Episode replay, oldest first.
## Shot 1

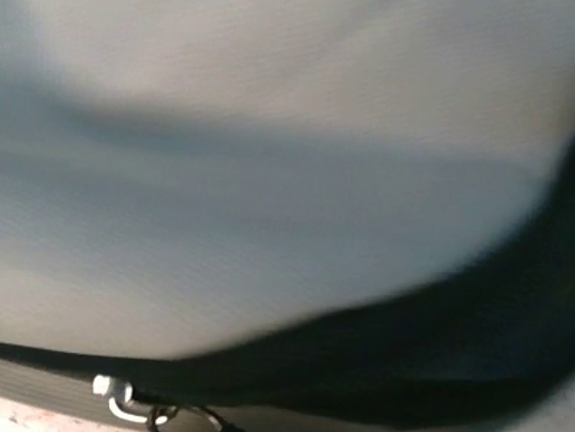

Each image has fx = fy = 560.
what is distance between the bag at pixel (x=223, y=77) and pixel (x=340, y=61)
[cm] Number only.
2.7
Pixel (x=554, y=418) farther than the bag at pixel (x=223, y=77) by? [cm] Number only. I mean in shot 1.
3.0
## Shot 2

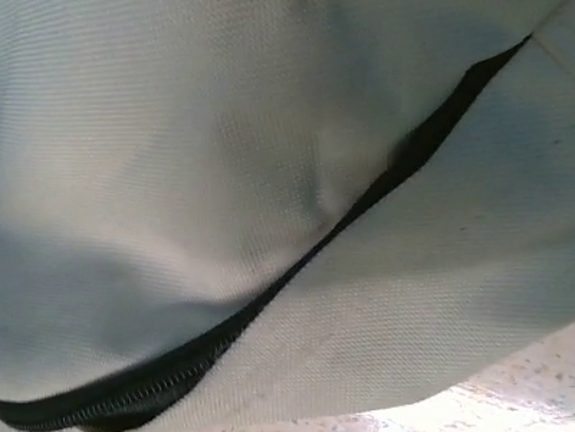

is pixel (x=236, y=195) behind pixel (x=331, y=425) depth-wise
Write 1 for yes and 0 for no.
0
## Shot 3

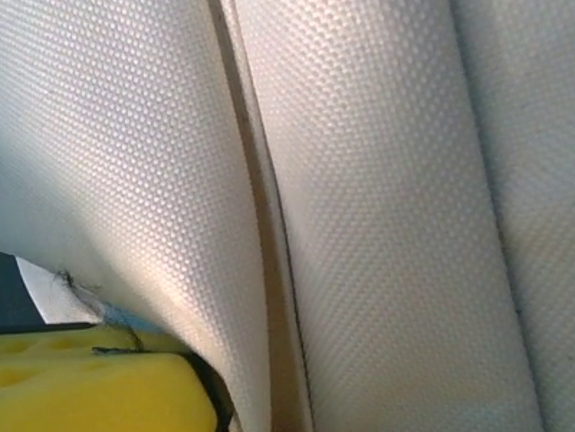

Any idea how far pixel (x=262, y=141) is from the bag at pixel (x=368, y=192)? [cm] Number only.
1.9
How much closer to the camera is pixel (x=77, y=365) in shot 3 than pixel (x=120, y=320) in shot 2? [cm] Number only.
4.9
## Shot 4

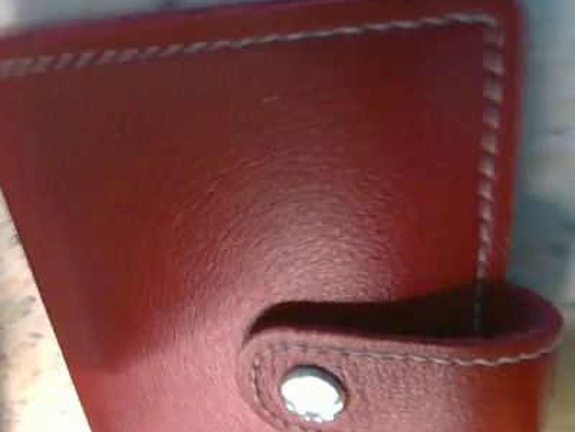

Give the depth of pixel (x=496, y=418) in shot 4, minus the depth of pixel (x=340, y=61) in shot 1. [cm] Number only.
-6.0
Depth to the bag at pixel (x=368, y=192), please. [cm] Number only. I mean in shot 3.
7.7
